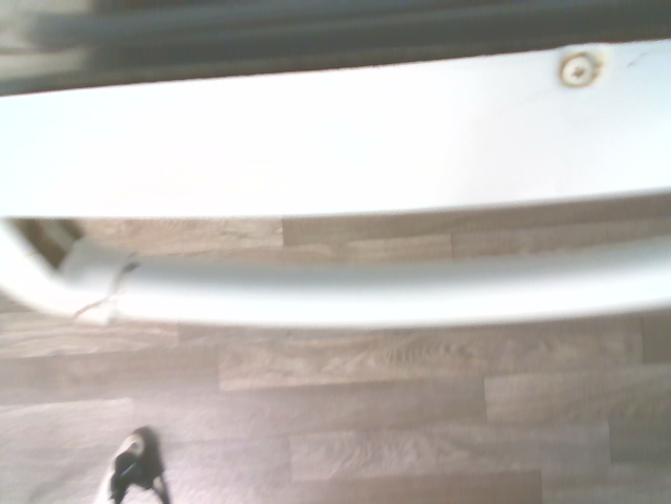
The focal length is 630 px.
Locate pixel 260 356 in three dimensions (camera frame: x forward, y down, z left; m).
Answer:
(0.941, 0.163, 0.113)

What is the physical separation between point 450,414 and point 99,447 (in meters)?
0.520

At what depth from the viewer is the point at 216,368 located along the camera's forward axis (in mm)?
943

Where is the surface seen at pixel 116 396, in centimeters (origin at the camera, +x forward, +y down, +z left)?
(94.9, 22.3, 32.6)

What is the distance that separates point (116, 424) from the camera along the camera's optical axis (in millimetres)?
948

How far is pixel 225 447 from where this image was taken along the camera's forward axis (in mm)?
943

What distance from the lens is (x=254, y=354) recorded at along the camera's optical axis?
94.1 cm

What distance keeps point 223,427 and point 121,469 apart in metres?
0.152

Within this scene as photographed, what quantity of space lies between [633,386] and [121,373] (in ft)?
2.453

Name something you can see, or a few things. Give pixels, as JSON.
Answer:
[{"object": "handle", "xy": [367, 295]}]

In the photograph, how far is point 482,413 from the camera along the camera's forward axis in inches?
36.70

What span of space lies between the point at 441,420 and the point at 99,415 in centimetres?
50.6

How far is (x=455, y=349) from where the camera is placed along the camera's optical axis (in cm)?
93.3

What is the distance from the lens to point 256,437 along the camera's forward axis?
942mm

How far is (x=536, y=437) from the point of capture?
0.929 m
